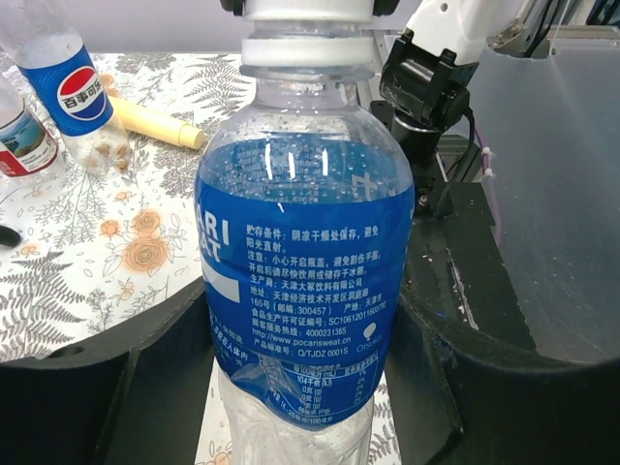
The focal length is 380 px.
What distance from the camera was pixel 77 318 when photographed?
0.350 m

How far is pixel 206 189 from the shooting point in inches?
3.53

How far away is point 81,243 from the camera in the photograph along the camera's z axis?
0.395 m

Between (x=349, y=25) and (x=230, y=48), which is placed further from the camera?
(x=230, y=48)

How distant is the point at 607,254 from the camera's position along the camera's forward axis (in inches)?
16.25

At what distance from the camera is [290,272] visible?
86 millimetres

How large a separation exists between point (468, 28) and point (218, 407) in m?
0.383

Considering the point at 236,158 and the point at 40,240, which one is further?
the point at 40,240

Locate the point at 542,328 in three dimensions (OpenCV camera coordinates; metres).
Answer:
(0.231, 0.089, 0.361)

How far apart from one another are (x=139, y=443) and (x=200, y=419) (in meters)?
0.046

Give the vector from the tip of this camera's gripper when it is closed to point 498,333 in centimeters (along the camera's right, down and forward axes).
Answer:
(18.7, 7.4, 20.7)

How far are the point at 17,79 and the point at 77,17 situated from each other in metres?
0.139

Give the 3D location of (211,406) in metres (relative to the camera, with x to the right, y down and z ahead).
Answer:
(-0.075, 0.141, 0.312)

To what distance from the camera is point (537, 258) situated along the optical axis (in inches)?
16.02

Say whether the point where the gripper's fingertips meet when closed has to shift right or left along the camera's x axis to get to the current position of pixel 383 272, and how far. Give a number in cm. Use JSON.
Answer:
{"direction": "right", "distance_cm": 2.1}

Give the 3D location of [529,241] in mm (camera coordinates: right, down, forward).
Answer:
(253, 6, 419)

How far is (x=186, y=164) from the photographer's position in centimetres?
46.3

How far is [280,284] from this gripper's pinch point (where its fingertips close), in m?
0.062

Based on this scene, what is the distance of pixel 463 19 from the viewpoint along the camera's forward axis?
0.320 meters

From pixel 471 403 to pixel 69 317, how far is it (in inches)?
14.94

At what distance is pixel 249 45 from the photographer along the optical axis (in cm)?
8.3

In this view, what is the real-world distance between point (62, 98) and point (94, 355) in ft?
1.227

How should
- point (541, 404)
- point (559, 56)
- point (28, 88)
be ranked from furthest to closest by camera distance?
point (559, 56) > point (28, 88) > point (541, 404)

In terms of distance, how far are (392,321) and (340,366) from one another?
0.069 feet

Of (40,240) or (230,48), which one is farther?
(230,48)

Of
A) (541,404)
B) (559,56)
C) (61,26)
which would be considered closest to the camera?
(541,404)

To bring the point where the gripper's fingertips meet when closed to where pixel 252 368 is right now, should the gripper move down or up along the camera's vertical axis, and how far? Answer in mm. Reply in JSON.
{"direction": "down", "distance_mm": 20}
